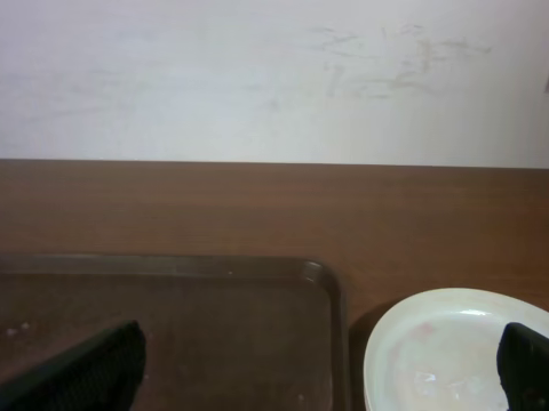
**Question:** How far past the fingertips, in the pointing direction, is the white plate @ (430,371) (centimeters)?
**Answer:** 13.0cm forward.

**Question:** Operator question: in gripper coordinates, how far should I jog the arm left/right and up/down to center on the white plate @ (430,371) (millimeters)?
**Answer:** It's 83mm to the right and 160mm down.

